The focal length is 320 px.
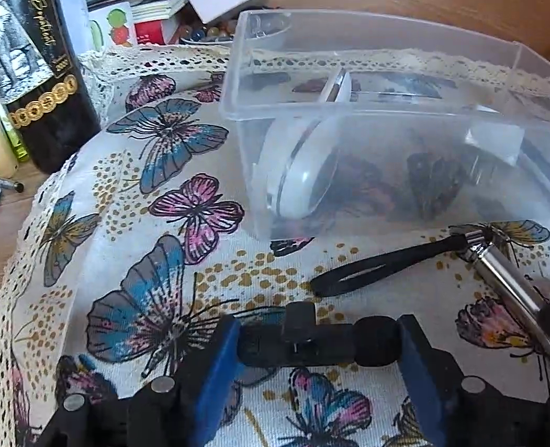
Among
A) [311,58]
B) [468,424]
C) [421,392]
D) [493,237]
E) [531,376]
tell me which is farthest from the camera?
[311,58]

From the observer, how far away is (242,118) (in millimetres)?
96

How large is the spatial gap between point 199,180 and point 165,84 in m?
0.119

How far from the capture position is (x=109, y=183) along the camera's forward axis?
186 millimetres

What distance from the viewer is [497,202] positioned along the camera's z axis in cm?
14.1

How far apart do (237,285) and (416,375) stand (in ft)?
0.271

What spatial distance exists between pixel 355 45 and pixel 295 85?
67mm

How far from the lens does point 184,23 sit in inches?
9.79

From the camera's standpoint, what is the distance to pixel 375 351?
0.337 ft

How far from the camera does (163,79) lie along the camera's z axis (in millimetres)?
239

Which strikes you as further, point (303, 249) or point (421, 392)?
point (303, 249)

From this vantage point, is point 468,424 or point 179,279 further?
point 179,279

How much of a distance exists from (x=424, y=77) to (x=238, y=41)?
0.221m

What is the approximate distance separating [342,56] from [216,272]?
0.238 metres

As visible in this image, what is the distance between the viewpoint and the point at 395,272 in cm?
13.7

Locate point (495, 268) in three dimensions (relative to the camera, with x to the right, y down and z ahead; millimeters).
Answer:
(106, 21, 128)

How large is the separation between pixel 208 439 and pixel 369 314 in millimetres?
83

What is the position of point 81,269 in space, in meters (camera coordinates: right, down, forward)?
(-0.101, 0.022, 0.143)

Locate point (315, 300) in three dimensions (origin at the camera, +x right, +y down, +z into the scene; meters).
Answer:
(0.017, 0.032, 0.131)

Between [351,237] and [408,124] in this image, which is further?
[351,237]

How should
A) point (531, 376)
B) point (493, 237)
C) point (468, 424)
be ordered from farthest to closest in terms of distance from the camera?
point (493, 237)
point (531, 376)
point (468, 424)

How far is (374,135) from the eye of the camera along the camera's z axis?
10.5 cm

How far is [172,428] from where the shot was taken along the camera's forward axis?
65 mm
